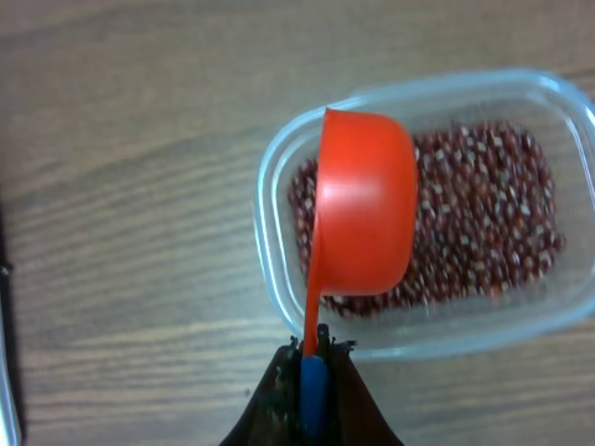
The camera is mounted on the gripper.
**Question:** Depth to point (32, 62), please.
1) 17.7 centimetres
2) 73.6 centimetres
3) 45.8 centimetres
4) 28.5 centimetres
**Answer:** 4)

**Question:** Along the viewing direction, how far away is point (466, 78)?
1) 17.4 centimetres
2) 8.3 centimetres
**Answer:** 1)

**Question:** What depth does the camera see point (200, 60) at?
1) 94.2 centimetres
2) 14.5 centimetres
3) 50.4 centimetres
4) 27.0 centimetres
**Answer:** 4)

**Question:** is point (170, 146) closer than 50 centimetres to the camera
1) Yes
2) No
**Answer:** 1)

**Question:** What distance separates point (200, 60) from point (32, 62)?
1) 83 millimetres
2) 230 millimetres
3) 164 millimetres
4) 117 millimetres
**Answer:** 4)

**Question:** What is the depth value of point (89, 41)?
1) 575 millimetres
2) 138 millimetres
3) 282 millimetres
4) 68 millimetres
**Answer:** 3)

